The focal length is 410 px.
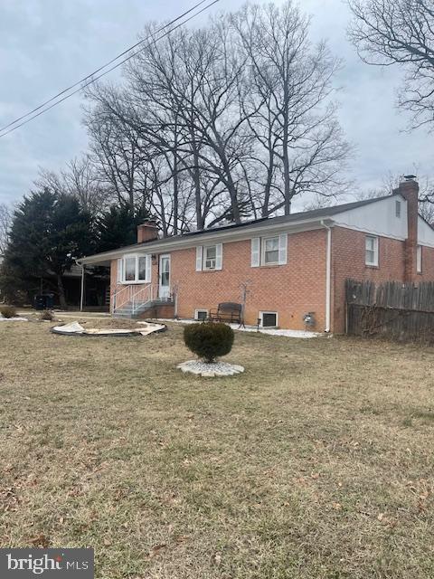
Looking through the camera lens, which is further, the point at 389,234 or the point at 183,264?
the point at 183,264

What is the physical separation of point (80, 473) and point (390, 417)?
3.34 m

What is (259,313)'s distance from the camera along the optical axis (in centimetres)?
1408

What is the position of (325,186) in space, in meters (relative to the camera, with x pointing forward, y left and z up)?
(28.98, -7.70, 7.25)

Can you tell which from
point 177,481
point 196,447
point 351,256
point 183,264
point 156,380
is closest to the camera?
point 177,481

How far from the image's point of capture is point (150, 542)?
2.34m

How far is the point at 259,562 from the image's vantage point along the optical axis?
7.13 ft

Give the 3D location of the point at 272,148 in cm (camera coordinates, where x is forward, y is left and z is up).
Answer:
(2903, -394, 995)

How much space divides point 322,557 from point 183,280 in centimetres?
1530

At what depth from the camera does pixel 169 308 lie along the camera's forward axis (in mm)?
17781

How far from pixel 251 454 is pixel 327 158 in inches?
1109

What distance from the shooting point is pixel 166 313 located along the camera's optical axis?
58.4ft

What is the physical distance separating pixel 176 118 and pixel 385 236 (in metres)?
19.6

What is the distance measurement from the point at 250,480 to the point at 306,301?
33.0 feet

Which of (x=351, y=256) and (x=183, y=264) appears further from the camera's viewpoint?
(x=183, y=264)

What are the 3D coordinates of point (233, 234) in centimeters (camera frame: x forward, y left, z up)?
(1477, -60, 197)

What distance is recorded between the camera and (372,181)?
34281mm

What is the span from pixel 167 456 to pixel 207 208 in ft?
96.7

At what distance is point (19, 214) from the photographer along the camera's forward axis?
2666 centimetres

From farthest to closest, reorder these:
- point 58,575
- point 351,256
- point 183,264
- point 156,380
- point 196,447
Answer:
point 183,264 → point 351,256 → point 156,380 → point 196,447 → point 58,575

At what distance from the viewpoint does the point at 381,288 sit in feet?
37.9

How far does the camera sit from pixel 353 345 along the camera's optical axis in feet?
35.0

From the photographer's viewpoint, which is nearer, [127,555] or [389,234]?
[127,555]
